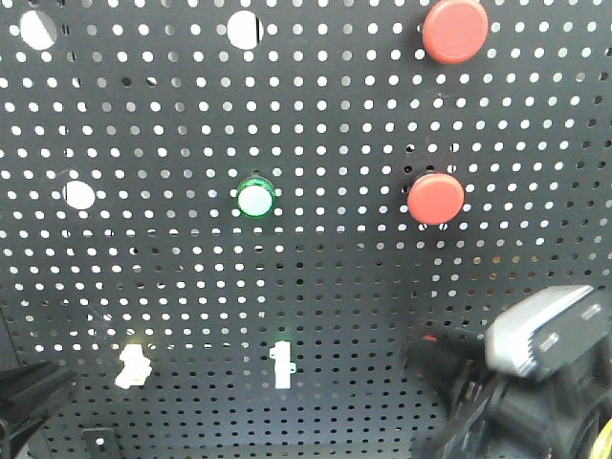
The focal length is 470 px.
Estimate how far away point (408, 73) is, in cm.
31.2
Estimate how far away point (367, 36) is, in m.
0.300
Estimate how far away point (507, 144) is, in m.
0.338
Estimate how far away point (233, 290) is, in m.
0.380
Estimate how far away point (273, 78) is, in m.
0.308
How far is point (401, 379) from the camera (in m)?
0.432
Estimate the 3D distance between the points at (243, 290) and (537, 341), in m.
0.218
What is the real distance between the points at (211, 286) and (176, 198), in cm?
7.8
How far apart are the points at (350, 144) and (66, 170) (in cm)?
20.1
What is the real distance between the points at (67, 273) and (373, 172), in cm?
25.1
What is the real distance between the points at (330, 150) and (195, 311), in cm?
17.3
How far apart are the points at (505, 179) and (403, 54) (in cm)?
12.2
